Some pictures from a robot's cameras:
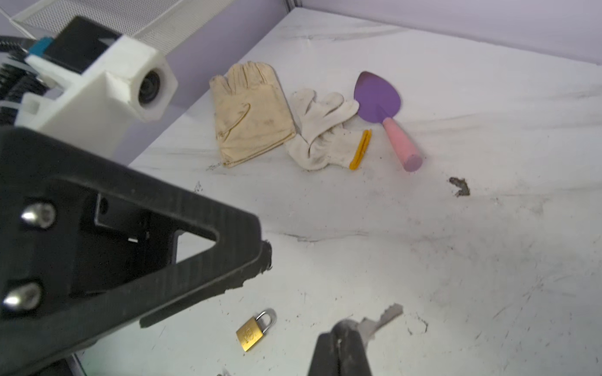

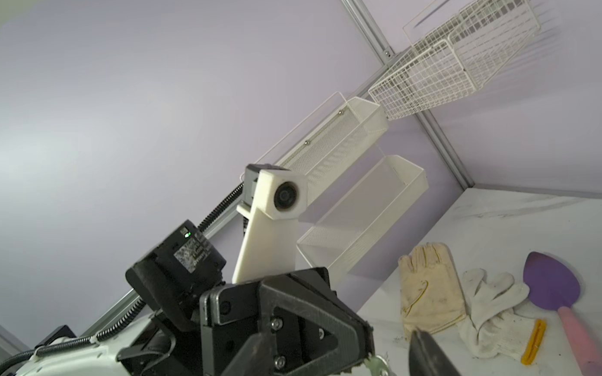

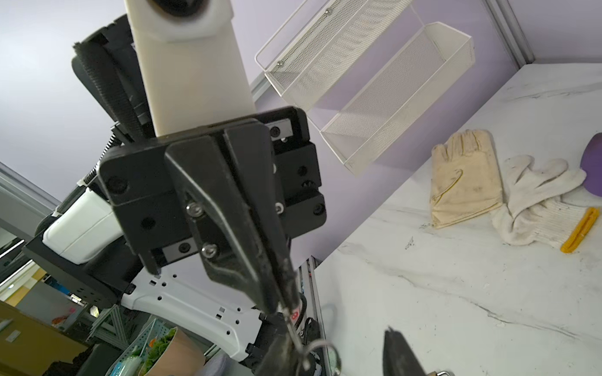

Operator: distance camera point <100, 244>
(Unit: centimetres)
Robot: 34.9 centimeters
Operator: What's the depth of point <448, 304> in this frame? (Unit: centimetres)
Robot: 41.3 centimeters
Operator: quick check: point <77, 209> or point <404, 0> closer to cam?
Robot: point <77, 209>
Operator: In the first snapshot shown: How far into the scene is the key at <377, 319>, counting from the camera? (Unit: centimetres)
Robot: 30.9 centimeters
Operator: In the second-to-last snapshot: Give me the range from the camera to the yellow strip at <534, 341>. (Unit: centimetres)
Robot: 38.0 centimeters
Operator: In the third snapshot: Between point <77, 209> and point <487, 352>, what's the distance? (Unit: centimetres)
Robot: 48.4 centimeters
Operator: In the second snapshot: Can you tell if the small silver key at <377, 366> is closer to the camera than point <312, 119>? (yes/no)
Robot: yes
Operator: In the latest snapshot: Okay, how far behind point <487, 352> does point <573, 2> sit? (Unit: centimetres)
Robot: 13.0 centimeters
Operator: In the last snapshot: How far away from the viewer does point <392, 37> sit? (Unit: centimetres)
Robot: 62.0 centimeters
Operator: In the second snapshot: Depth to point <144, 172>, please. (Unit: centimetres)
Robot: 68.3 centimeters
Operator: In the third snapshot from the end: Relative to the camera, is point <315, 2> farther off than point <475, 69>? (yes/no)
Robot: yes
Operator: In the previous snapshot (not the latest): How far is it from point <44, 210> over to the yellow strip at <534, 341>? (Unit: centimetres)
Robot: 90.4 centimeters
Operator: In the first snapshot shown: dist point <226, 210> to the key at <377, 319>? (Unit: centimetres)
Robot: 26.2 centimeters
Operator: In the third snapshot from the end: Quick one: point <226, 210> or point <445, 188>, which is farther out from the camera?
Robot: point <445, 188>
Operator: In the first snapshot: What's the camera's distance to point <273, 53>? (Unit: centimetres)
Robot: 63.3 centimeters
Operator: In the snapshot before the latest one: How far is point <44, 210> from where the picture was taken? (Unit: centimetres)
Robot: 65.9 centimeters
